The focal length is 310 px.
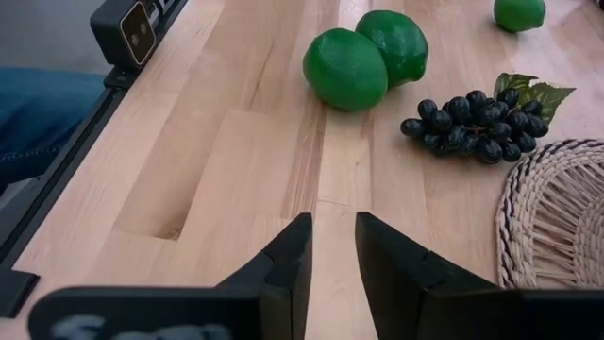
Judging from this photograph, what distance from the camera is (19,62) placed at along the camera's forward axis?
1.296 metres

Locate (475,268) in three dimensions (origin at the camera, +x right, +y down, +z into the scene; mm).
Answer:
(132, 74, 233)

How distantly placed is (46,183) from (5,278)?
0.068 m

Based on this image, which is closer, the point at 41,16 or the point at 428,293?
the point at 428,293

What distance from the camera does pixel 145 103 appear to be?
271 millimetres

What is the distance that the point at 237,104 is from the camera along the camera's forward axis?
0.287 metres

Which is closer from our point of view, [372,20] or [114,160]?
[114,160]

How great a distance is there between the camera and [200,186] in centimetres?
23.6

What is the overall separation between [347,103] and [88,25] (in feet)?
5.775

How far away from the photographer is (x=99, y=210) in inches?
8.43

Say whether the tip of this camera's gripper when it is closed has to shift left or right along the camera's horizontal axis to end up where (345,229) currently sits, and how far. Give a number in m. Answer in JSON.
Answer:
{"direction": "right", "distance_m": 0.022}

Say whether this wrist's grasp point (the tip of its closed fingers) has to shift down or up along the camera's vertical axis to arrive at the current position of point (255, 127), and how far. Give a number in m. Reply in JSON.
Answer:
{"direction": "up", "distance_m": 0.059}

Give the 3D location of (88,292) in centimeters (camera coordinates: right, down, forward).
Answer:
(-2.5, 1.4, 3.5)

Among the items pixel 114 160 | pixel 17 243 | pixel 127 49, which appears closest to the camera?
pixel 17 243

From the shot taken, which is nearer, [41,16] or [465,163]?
[465,163]

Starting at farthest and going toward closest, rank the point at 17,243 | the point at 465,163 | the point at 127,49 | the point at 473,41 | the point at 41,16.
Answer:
the point at 41,16, the point at 473,41, the point at 465,163, the point at 127,49, the point at 17,243

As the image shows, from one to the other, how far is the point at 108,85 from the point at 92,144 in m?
0.066

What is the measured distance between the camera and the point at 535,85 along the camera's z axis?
0.300m

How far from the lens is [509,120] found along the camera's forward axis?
0.276 m

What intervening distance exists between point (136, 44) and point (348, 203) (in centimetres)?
23.4

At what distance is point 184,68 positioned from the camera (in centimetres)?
30.1

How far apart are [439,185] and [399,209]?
50mm

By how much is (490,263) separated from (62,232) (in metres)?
0.312

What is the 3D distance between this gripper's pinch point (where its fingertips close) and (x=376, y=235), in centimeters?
2.7

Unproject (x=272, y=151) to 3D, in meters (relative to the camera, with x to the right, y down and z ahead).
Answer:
(-0.027, -0.018, 0.263)

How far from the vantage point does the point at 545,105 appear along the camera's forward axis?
29.0cm

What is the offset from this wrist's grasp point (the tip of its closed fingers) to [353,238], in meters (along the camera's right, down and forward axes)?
(0.028, 0.032, 0.122)
